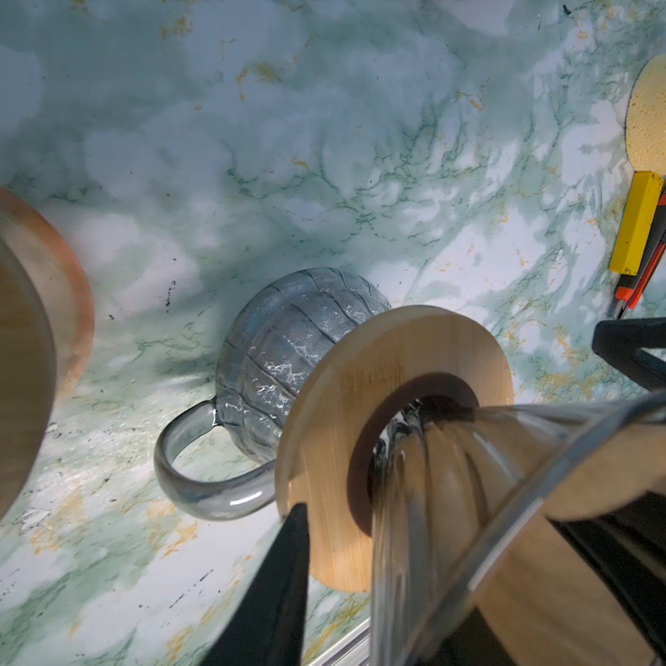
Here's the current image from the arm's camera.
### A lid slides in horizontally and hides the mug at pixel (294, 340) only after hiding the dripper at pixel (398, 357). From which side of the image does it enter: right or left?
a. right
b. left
a. right

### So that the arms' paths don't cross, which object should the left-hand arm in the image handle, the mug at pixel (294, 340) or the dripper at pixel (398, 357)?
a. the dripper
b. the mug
b. the mug

